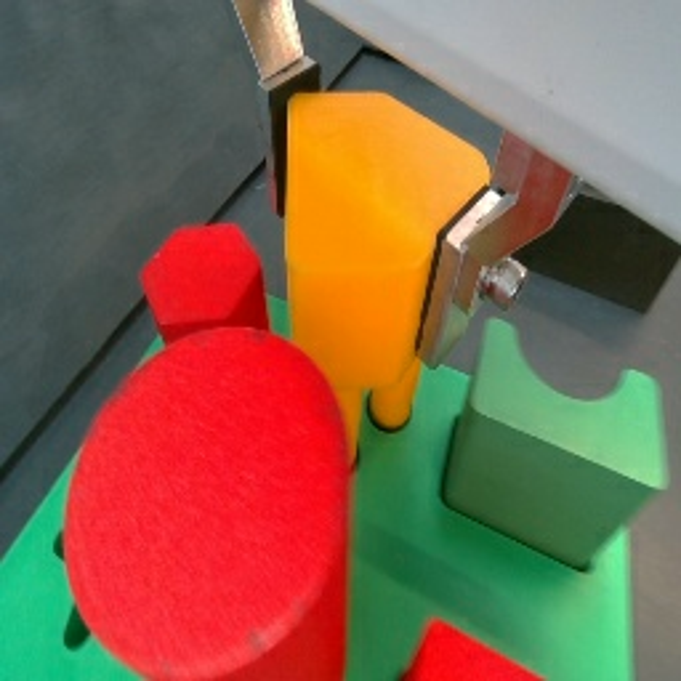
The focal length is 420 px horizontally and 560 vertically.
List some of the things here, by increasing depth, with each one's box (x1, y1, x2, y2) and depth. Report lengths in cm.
1. red block: [64, 330, 348, 681], 6.6 cm
2. green block: [444, 319, 668, 569], 13.9 cm
3. green board: [0, 370, 633, 681], 16.4 cm
4. red block: [141, 223, 269, 343], 17.2 cm

